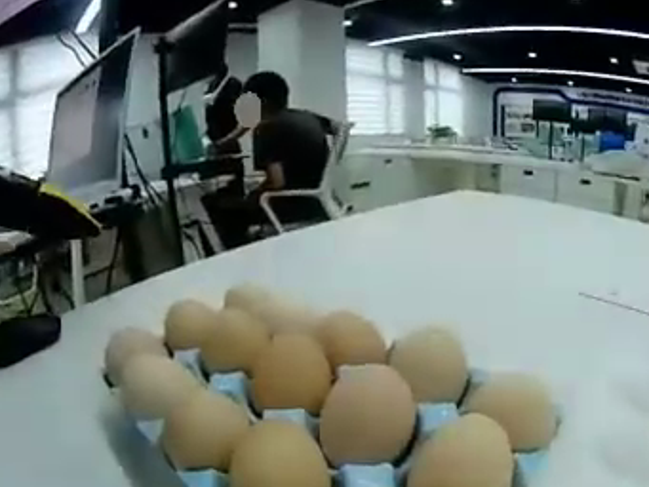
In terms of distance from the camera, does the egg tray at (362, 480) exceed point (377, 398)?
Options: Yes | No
No

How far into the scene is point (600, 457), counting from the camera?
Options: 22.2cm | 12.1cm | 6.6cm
12.1cm

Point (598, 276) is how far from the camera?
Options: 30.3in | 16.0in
16.0in

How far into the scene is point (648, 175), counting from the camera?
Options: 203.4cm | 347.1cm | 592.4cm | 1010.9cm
203.4cm

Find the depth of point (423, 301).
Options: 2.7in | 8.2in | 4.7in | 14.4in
14.4in

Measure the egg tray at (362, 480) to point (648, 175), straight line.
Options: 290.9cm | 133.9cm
290.9cm

